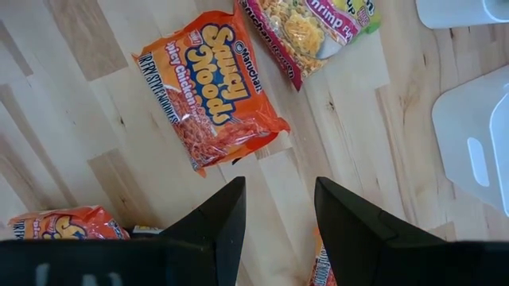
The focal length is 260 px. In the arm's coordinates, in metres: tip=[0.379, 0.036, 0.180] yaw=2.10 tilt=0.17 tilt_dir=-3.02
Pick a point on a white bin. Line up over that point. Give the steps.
White bin: at (471, 108)
Going straight down, the gripper lands at: (260, 133)
Offset right in the image ≈ 0.210 m
Offset up in the image ≈ 0.026 m
Image right, in the arm's axes = (cos(yaw), sin(yaw)) = (cos(2.10), sin(2.10)) = (-0.505, 0.863)
Image up, in the arm's axes = (-sin(yaw), cos(yaw)) = (-0.863, -0.505)
Move = offset right × image right + offset up × image up = 0.210 × (-0.505, 0.863) + 0.026 × (-0.863, -0.505) = (-0.128, 0.168) m
New position = tip + move = (0.379, 0.036) + (-0.128, 0.168) = (0.251, 0.204) m
Distance to move = √((-0.128)² + 0.168²) = 0.211 m
Lined up before the move (within 0.02 m)? 0.211 ≥ 0.02, so no
